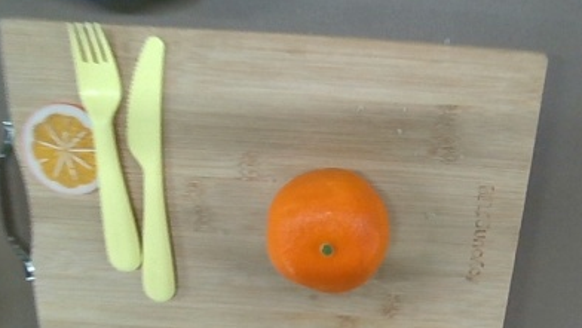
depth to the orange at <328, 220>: 31.9 centimetres
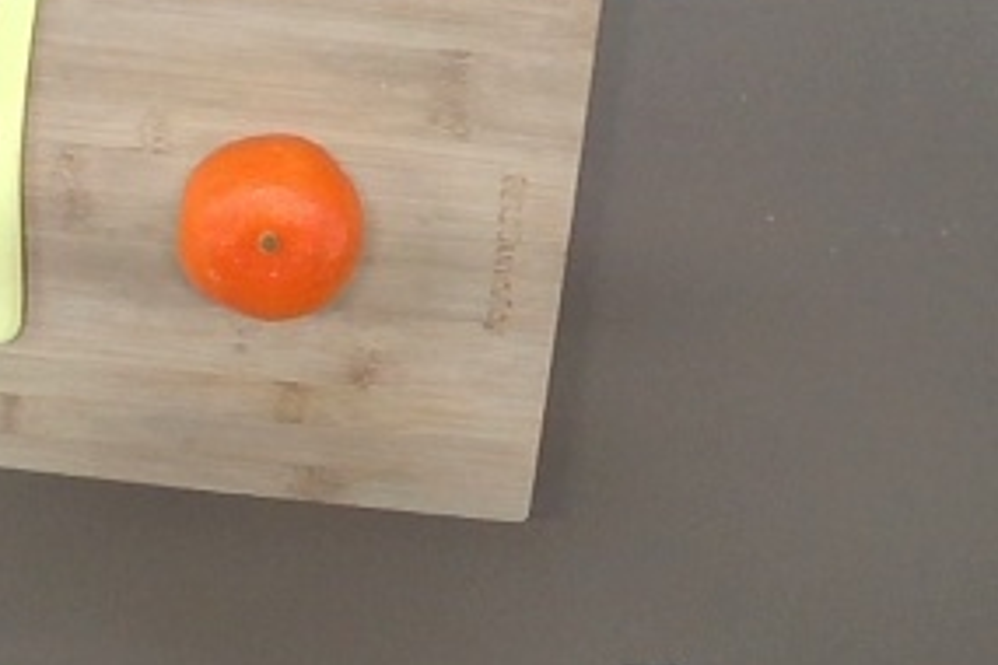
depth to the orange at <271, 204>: 51.7 centimetres
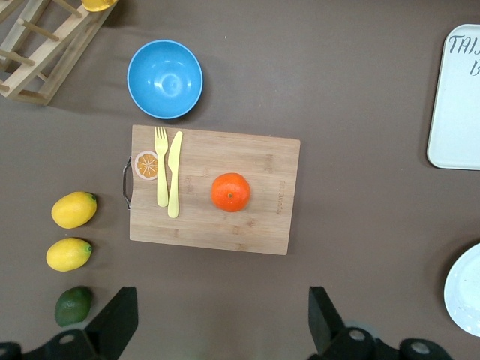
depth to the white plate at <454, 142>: 56.5 centimetres
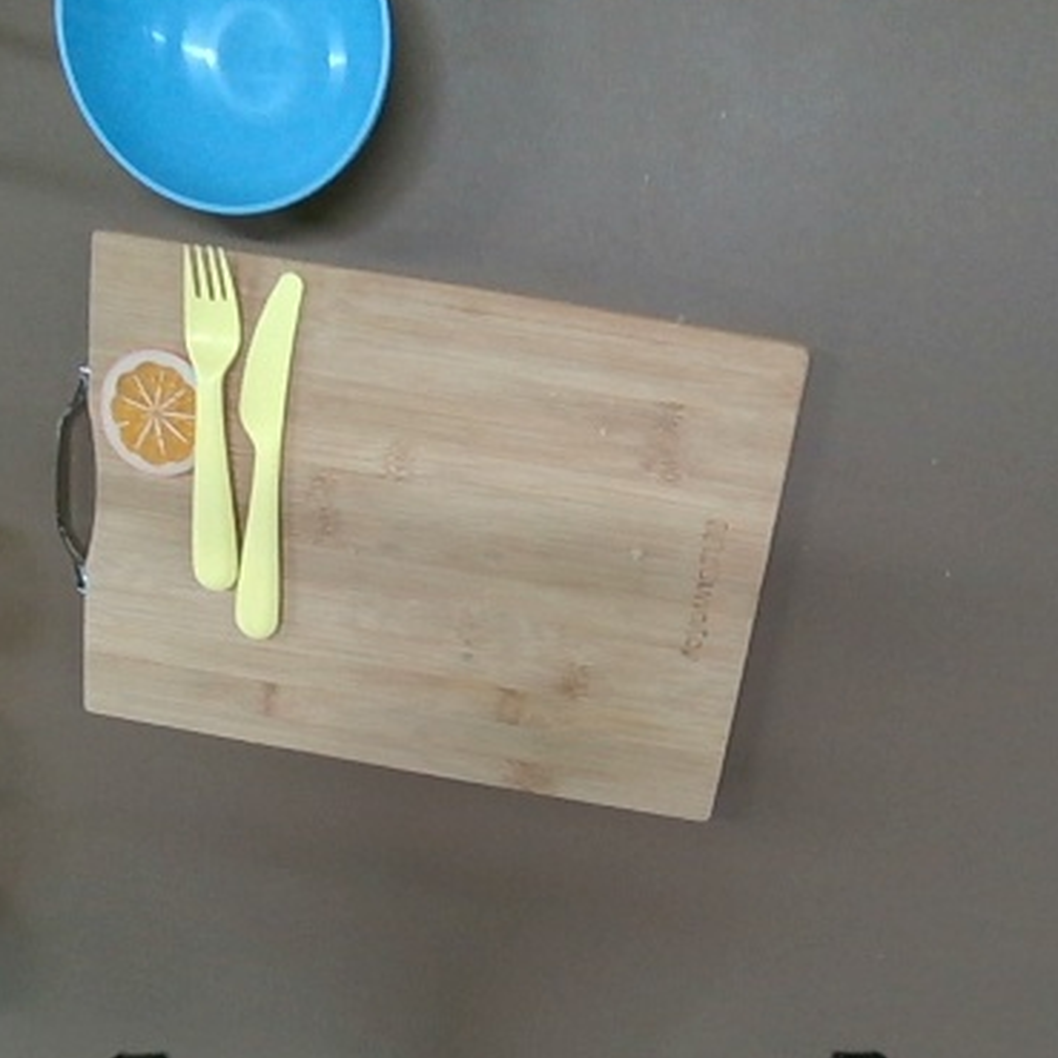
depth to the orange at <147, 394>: 51.7 centimetres
